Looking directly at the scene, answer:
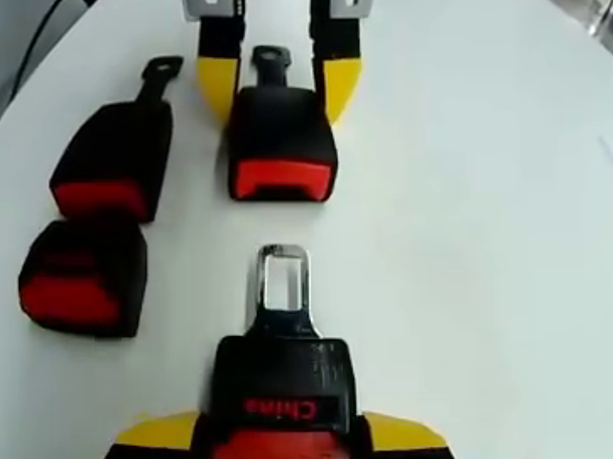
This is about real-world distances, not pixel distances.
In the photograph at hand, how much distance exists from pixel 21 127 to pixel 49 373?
0.190 meters

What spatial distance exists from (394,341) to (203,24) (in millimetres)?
183

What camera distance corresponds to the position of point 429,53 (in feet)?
1.046

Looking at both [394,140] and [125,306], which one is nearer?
[125,306]

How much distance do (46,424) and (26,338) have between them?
43 mm

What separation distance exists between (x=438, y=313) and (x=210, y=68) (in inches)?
6.79

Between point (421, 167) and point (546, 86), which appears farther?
point (546, 86)

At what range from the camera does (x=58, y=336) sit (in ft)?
0.426

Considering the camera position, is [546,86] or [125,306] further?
[546,86]

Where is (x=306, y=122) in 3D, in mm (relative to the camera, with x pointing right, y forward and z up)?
(1, 180, 55)

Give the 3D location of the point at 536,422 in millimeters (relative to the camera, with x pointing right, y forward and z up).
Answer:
(123, 139, -97)

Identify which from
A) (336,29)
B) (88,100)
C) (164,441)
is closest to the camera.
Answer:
(164,441)

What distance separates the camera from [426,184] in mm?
211

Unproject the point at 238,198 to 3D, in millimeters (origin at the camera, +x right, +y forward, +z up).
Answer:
(-33, 177, 16)

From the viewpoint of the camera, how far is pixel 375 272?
0.173 metres

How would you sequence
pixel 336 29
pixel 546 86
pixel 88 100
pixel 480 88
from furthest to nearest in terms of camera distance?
pixel 546 86, pixel 480 88, pixel 88 100, pixel 336 29

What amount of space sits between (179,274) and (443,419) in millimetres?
139

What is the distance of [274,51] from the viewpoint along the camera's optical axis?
0.261m

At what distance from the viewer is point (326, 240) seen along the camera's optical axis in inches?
7.04

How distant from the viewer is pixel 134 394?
0.409ft

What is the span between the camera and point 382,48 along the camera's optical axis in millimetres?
305

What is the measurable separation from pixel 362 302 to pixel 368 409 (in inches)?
1.93

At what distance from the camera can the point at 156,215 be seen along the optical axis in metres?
0.172
